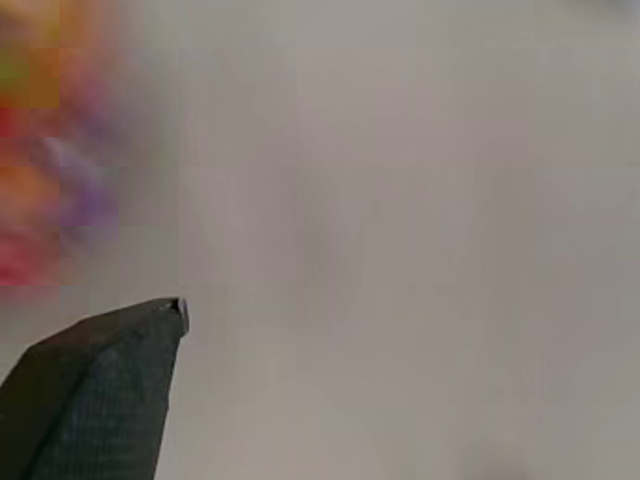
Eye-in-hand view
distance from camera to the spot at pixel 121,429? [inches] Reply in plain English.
Depth: 3.2 inches.
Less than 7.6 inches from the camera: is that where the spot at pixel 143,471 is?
yes
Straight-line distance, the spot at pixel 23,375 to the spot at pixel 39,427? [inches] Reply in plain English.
They're about 0.3 inches apart.
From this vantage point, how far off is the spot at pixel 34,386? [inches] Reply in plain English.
The depth is 2.9 inches.
